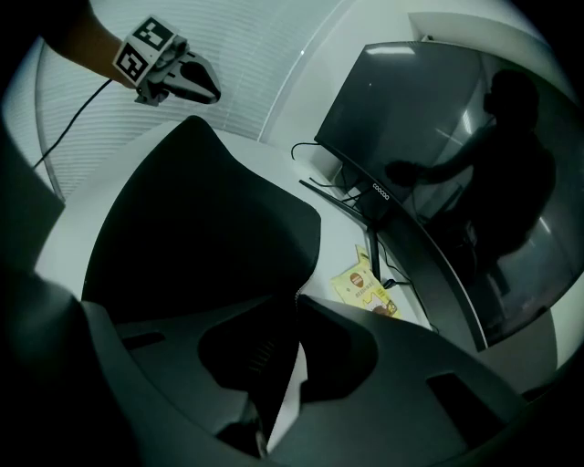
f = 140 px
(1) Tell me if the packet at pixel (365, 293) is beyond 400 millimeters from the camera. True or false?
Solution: False
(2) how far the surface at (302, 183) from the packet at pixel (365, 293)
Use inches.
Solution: 12 inches
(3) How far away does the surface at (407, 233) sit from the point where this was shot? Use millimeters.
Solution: 260 millimeters
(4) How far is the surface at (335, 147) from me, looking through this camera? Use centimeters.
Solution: 34 centimeters
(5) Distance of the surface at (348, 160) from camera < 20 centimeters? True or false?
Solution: False
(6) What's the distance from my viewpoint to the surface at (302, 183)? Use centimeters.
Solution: 36 centimeters
